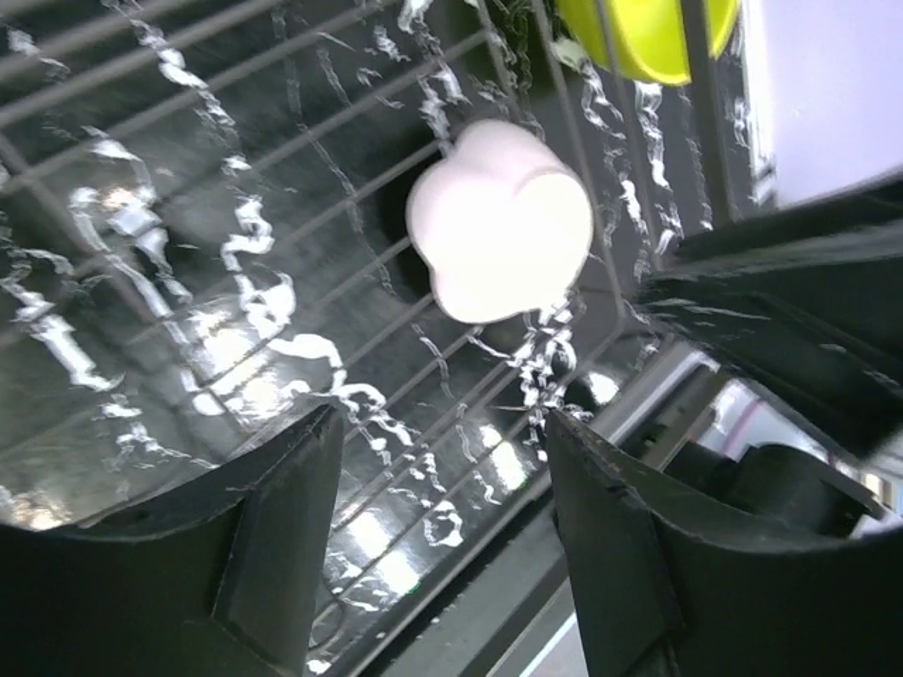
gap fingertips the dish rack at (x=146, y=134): 16 cm.
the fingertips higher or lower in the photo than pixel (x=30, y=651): Higher.
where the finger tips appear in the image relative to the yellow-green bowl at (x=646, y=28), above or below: Below.
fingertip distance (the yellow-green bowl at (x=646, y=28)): 27 cm.
